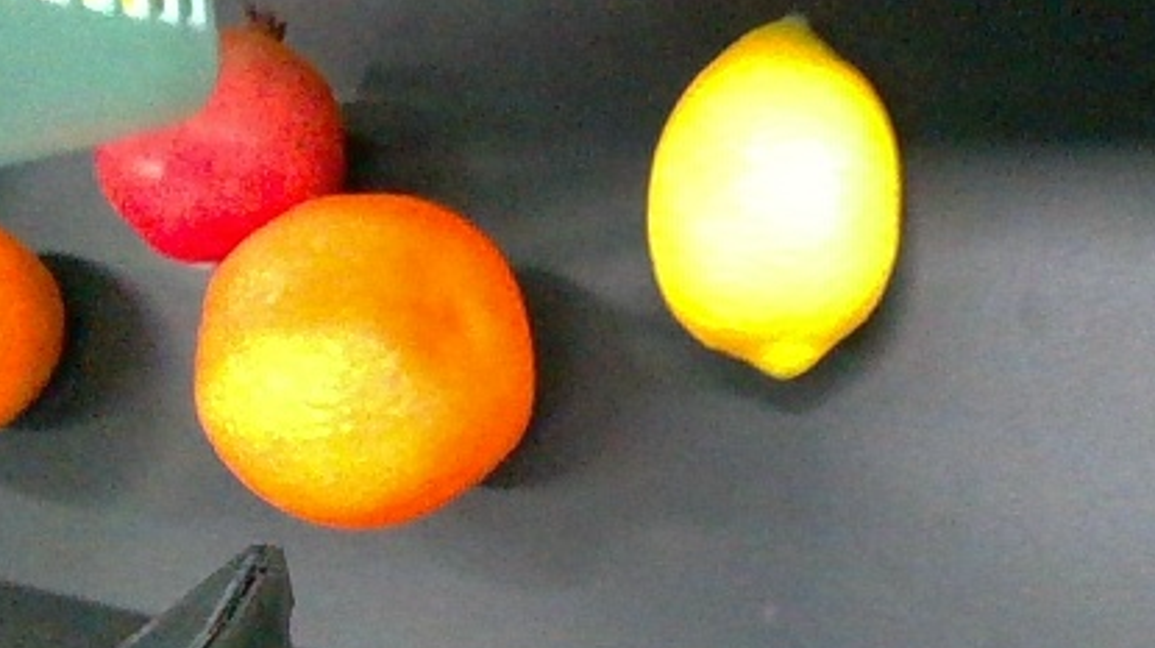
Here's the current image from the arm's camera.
Point to the red pomegranate. Write "missing" for anything that's not in the picture.

<221, 157>

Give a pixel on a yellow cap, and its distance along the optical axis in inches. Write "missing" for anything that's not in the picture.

missing

